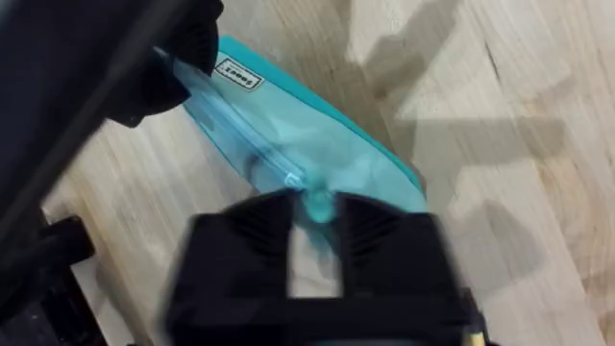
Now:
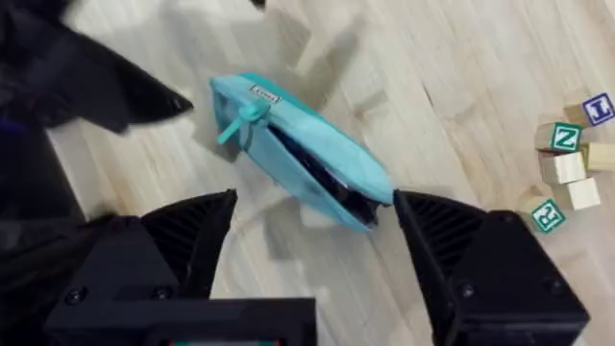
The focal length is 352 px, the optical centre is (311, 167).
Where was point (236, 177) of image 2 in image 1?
[214, 178]
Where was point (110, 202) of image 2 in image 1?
[71, 201]
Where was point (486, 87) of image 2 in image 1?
[596, 48]
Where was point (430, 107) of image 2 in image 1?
[496, 81]
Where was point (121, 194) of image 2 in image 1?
[81, 192]
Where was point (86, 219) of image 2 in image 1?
[48, 222]
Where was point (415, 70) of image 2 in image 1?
[474, 22]
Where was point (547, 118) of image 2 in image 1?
out of view
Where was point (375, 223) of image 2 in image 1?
hidden
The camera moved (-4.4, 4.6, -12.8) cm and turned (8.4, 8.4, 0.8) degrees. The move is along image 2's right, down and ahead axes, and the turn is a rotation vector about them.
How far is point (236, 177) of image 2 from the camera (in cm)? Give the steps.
Same point in image 1: (214, 178)
Lens distortion: small
Without the rotation = (214, 178) rotated by (-8.4, -8.4, -0.8) degrees = (154, 234)
Shift in x = 154 - 236 = -82 px
Pixels from centre = 154 - 311 = -157 px
Depth = (focal length * move right - pixels from centre * move ahead) / shift = (352 * (-4.4) - (-157) * (-12.8)) / (-82) = (-1548.8 - 2009.6) / (-82) = -3558.4 / (-82) = 43.4 cm
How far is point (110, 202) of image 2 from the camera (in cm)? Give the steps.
Same point in image 1: (71, 201)
Lens distortion: small
Without the rotation = (71, 201) rotated by (-8.4, -8.4, -0.8) degrees = (-21, 266)
Shift in x = -21 - 110 = -131 px
Pixels from centre = -21 - 311 = -332 px
Depth = (focal length * move right - pixels from centre * move ahead) / shift = (352 * (-4.4) - (-332) * (-12.8)) / (-131) = (-1548.8 - 4249.6) / (-131) = -5798.4 / (-131) = 44.3 cm
